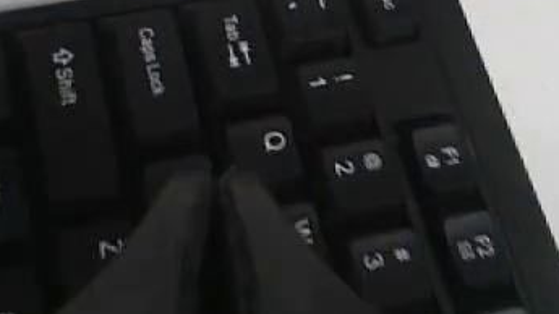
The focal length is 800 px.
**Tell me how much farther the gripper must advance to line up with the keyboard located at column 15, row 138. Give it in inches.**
1.9

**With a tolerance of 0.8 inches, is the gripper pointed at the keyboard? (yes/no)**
No.

